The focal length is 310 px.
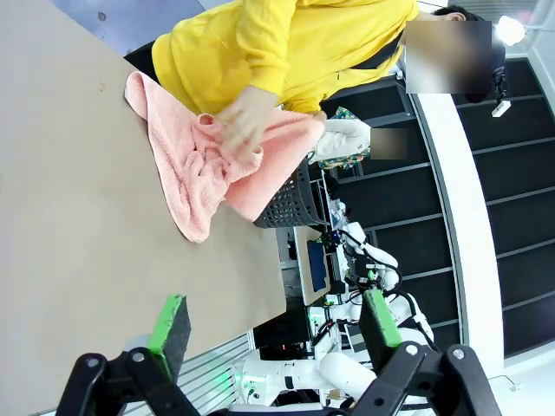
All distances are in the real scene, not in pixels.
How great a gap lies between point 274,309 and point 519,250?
145.96 inches

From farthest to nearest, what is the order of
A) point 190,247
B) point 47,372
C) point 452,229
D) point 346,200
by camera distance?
1. point 346,200
2. point 452,229
3. point 190,247
4. point 47,372

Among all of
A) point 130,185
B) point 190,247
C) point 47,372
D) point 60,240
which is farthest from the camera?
point 190,247

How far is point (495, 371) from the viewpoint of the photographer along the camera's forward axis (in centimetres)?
298.8

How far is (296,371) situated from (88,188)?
0.87 metres

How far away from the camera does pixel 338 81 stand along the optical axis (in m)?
0.81

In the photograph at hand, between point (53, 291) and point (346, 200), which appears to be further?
point (346, 200)

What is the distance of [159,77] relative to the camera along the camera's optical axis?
2.349 feet

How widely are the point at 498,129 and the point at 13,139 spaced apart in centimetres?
464.6

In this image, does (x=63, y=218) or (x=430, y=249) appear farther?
(x=430, y=249)

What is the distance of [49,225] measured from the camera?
339 mm

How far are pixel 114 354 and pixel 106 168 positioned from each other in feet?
0.96

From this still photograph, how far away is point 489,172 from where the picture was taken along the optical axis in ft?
11.13

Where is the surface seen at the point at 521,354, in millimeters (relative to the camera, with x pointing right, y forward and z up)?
(3200, 2922, -1843)

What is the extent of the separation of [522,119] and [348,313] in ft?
12.16

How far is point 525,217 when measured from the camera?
315.1 centimetres

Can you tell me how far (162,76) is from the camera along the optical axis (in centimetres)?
71.4

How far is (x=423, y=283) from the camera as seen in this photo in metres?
3.65

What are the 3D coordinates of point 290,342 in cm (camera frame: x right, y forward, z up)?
(9.4, 201.1, -87.7)

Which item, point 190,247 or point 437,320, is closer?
point 190,247

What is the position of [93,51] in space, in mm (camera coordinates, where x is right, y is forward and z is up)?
(-327, 441, 287)

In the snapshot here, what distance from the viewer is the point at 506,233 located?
3.24 m

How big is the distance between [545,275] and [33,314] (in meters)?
4.67
